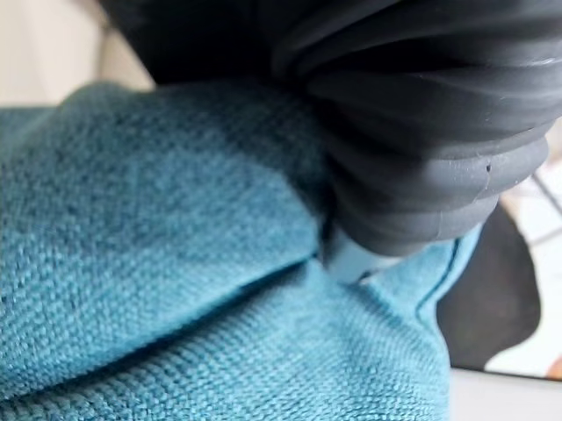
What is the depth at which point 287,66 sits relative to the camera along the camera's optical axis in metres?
0.062

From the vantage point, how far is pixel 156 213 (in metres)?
0.064

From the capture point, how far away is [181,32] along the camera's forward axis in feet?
0.220

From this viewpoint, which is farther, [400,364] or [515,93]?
[400,364]

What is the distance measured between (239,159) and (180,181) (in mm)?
15

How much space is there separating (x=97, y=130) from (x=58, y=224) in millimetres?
23

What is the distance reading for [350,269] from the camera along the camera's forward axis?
8.2 centimetres

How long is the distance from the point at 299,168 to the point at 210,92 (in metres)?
0.029

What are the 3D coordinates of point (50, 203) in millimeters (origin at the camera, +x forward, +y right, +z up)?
(61, -52, 5)

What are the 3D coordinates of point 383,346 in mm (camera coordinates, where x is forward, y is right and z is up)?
(89, 31, -39)

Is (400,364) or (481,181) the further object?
(400,364)

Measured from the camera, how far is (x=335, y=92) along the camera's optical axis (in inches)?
2.33

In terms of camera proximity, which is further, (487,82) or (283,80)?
(283,80)

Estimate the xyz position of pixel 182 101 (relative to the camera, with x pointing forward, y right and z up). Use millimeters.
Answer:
(67, -25, 30)

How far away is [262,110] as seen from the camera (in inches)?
2.73

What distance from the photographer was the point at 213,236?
0.218 ft

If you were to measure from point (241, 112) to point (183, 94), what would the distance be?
0.014 meters

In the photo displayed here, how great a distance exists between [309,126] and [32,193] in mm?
65

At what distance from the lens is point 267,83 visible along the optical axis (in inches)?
2.77

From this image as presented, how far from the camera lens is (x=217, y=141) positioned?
0.067 meters
